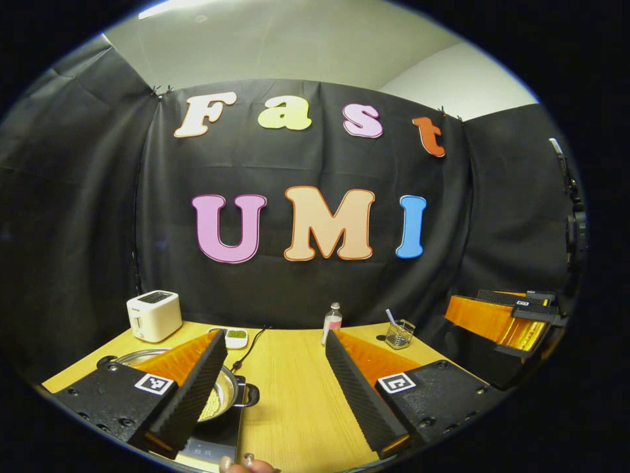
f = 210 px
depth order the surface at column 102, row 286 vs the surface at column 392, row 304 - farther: The surface at column 392, row 304.
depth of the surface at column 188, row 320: 0.743 m.
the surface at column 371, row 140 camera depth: 0.792 m.
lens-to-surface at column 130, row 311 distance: 0.435 m.
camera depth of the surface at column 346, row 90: 0.773 m.
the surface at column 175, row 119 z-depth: 0.688 m.
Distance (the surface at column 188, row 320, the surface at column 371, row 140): 1.211 m.
